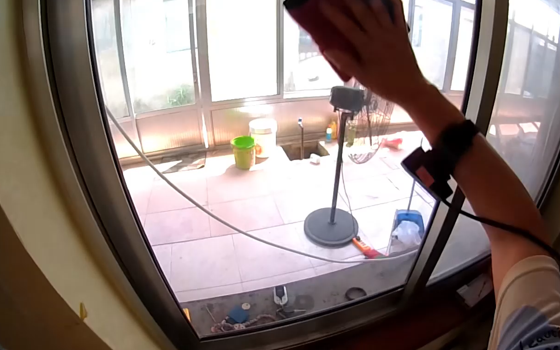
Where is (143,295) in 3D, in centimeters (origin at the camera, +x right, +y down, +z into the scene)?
(-24.9, 21.4, 43.6)

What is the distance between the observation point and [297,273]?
177.2 cm

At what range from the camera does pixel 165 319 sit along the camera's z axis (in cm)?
48.1

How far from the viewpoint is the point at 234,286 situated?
1686 millimetres

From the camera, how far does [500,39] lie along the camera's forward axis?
29.9 centimetres

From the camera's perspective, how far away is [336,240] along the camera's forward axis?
208.6 centimetres

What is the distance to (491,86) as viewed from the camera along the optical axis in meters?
0.337

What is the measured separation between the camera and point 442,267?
2.394 ft

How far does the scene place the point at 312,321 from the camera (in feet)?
2.022

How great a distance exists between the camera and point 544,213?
688 millimetres
